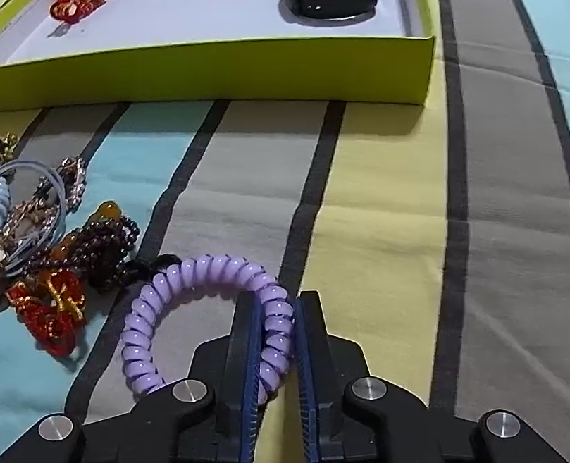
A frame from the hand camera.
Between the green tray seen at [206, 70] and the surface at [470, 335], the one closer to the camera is the surface at [470, 335].
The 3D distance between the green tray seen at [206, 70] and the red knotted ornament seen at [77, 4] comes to 6.6 inches.
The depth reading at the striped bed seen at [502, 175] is 5.9 inches.
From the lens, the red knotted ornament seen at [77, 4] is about 10.0 inches away.
